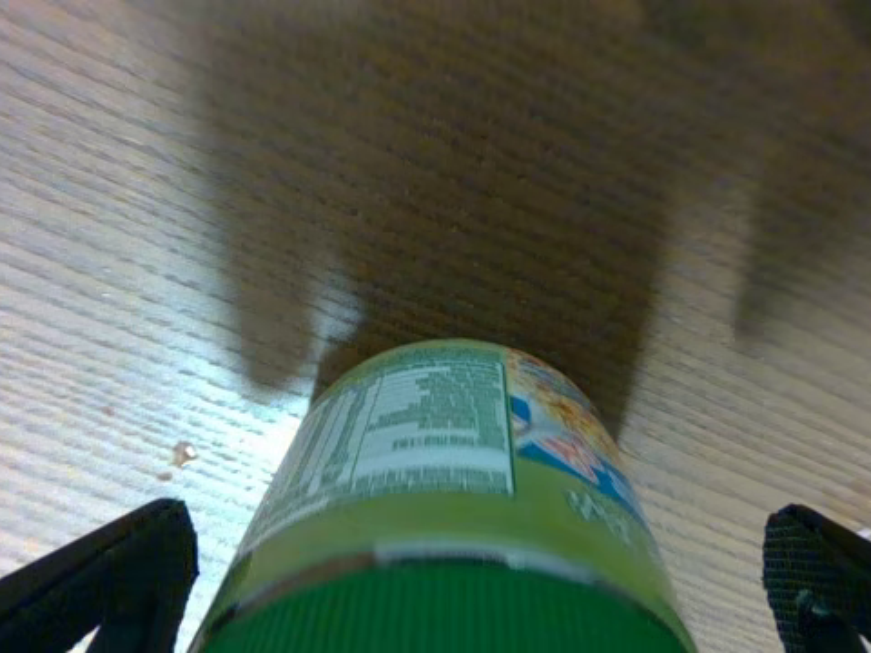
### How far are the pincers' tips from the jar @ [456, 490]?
approximately 3.0 centimetres

